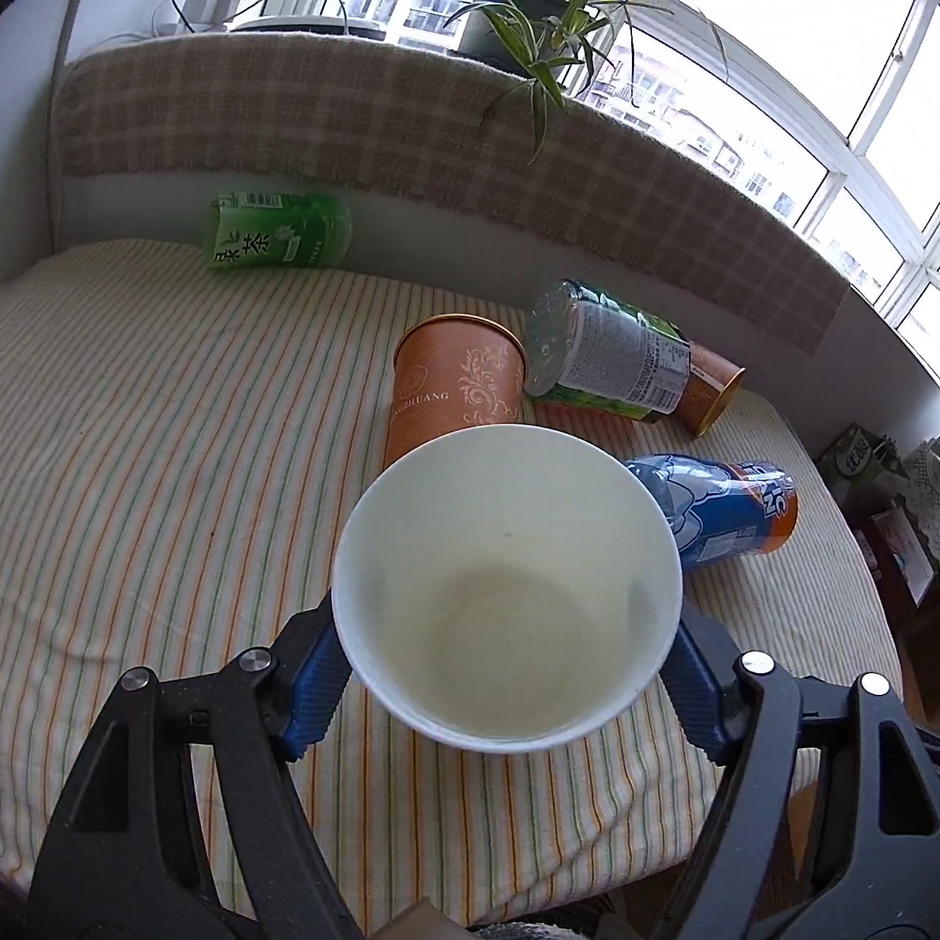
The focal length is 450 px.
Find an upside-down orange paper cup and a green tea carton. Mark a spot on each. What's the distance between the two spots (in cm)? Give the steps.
Upside-down orange paper cup: at (455, 387), depth ≈ 18.7 cm
Green tea carton: at (278, 232), depth ≈ 27.0 cm
Gap in the image plane ≈ 20.2 cm
Depth gap = 27.0 − 18.7 = 8.3 cm
Distance = √(gap in the image plane² + depth gap²) = √(20.2² + 8.3²) = 21.8 cm
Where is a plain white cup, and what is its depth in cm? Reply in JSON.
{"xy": [509, 579], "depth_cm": 13.4}
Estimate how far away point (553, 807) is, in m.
0.14
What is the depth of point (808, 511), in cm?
36.2
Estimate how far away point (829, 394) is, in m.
0.58
